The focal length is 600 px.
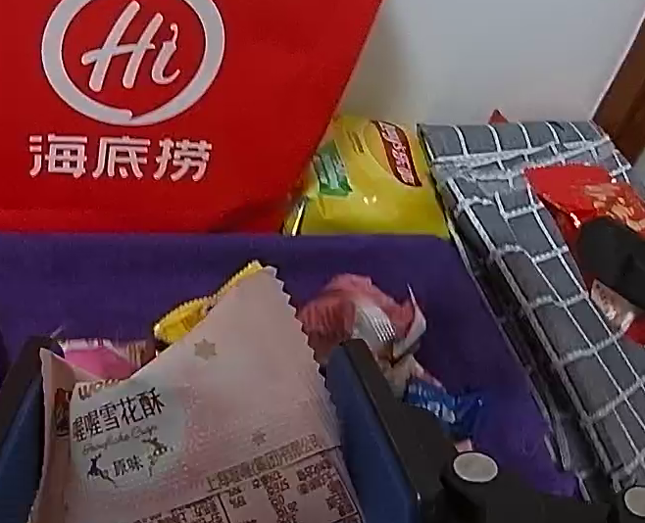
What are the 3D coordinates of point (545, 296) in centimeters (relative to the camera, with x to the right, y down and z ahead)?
(15.1, 2.6, 38.6)

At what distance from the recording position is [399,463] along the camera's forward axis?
8.4cm

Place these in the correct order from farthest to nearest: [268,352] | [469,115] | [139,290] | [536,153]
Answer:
1. [469,115]
2. [536,153]
3. [139,290]
4. [268,352]

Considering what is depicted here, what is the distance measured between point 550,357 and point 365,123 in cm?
22.4

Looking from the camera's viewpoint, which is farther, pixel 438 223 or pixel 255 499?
pixel 438 223

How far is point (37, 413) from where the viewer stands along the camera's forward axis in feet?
0.311

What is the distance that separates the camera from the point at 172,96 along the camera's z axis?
275 millimetres

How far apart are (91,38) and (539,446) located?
32.5 centimetres

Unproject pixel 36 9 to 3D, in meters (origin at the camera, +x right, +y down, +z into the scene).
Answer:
(-0.116, -0.105, 0.214)

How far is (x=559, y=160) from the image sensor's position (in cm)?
51.2

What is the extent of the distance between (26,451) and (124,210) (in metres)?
0.251

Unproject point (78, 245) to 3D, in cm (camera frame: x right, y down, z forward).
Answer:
(-13.5, -0.8, 31.7)

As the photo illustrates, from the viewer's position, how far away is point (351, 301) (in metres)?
0.309

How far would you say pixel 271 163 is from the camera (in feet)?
1.089

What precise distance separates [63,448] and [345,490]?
5.2 cm

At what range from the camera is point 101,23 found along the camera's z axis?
0.231 meters

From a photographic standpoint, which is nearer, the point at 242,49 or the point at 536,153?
the point at 242,49

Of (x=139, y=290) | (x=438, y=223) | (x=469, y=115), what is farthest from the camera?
(x=469, y=115)

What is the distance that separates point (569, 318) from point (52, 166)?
36.7 centimetres

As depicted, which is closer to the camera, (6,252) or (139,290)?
(6,252)

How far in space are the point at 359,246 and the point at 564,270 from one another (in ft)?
0.614

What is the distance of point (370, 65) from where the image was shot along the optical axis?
1.554 ft

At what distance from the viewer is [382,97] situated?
0.506 m
